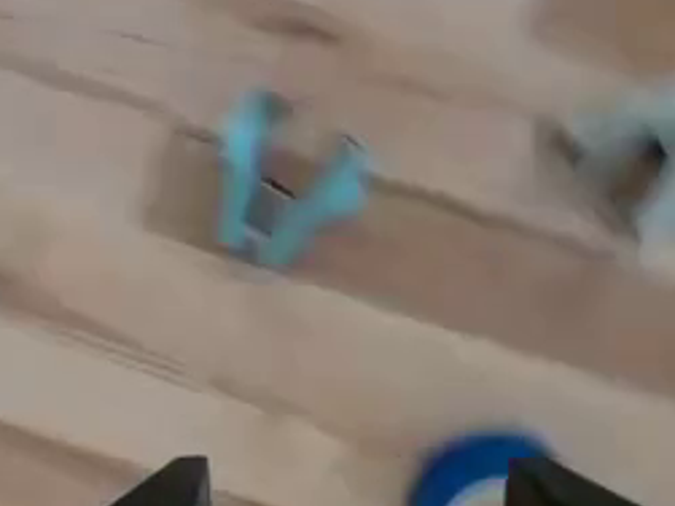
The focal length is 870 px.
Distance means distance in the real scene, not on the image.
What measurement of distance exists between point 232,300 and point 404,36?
10.9 centimetres

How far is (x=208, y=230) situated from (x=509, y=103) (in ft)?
0.370

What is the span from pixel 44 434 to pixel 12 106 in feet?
0.408

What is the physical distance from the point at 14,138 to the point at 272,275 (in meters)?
0.103

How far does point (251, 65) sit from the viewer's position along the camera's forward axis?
300mm

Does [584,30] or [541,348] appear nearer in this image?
[584,30]

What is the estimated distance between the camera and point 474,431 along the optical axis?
33.2 centimetres

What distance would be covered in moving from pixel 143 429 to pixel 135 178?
96mm

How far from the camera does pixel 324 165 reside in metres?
0.308

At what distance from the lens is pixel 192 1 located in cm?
29.5

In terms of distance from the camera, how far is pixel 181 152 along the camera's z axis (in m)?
0.306

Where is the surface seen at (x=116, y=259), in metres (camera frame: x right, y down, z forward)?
(-0.081, 0.003, 0.314)

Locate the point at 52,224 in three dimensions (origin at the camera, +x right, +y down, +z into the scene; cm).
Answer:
(-10.3, -1.0, 31.1)

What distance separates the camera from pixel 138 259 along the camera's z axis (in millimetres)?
314

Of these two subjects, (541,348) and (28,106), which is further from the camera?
(541,348)

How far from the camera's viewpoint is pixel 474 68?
0.992ft

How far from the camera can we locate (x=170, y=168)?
0.307 metres

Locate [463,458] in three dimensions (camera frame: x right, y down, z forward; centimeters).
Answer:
(4.8, 7.9, 32.8)

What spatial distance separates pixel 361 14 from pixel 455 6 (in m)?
0.031

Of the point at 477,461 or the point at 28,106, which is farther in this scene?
the point at 477,461

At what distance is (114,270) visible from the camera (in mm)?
315
